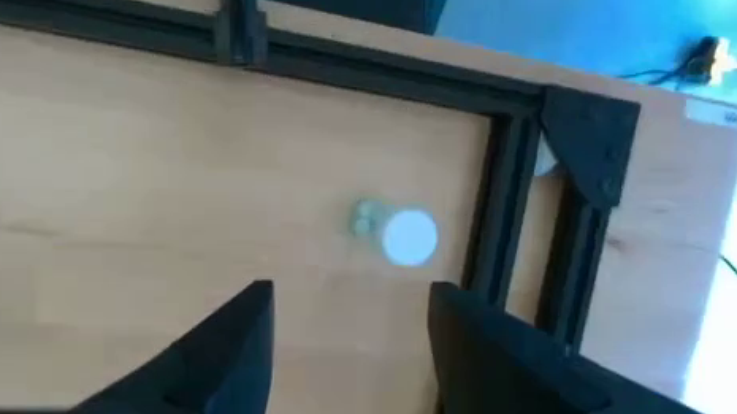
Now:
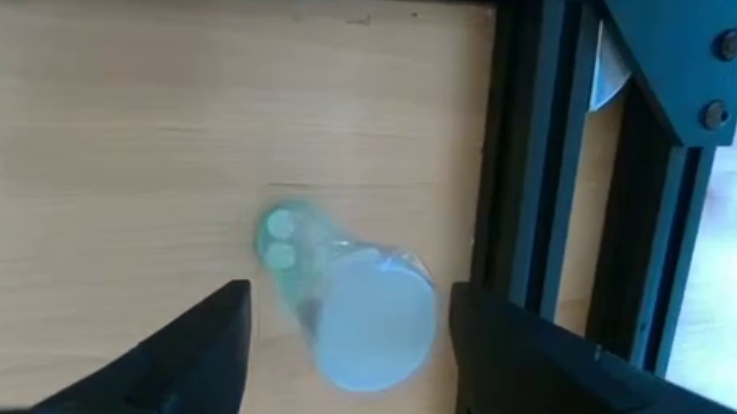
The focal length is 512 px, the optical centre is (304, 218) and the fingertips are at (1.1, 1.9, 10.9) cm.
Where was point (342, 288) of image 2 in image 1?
[396, 227]
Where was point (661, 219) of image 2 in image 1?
[577, 246]
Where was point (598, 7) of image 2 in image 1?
[540, 124]
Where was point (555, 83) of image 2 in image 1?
[516, 158]
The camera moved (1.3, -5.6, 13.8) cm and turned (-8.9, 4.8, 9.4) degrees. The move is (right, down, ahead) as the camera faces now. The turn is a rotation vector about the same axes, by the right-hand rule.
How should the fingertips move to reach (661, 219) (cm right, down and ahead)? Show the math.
In image 1: (577, 246)
Lens distortion: small
With the camera's turn undone = (577, 246) rotated by (8.9, -4.8, -9.4) degrees = (521, 127)
Disparity in x = 521 - 661 = -140 px
Pixels from centre = 521 - 304 = 217 px
Depth = (focal length * move right - pixels from centre * move ahead) / disparity = (512 * 1.3 - 217 * 13.8) / (-140) = (665.6 - 2994.6) / (-140) = -2329 / (-140) = 16.6 cm
Right of the camera ~ 11.8 cm
Down from the camera ~ 0.0 cm
From the fingertips = (right, down, depth) - fingertips = (11.8, 0.0, 16.6) - (1.1, 1.9, 10.9) = (10.7, -1.9, 5.7) cm
Would the fingertips close on that exact spot? no
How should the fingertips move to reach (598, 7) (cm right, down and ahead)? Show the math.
In image 1: (540, 124)
Lens distortion: small
With the camera's turn undone = (540, 124) rotated by (8.9, -4.8, -9.4) degrees = (475, 9)
Disparity in x = 475 - 598 = -123 px
Pixels from centre = 475 - 304 = 171 px
Depth = (focal length * move right - pixels from centre * move ahead) / disparity = (512 * 1.3 - 171 * 13.8) / (-123) = (665.6 - 2359.8) / (-123) = -1694.2 / (-123) = 13.8 cm
Right of the camera = (x - centre x) * depth / focal length = (598 - 304) * 13.8 / 512 = 7.9 cm
Down from the camera = (y - centre y) * depth / focal length = (7 - 218) * 13.8 / 512 = -5.7 cm
From the fingertips = (right, down, depth) - fingertips = (7.9, -5.7, 13.8) - (1.1, 1.9, 10.9) = (6.8, -7.6, 2.9) cm
Would the fingertips close on that exact spot? no
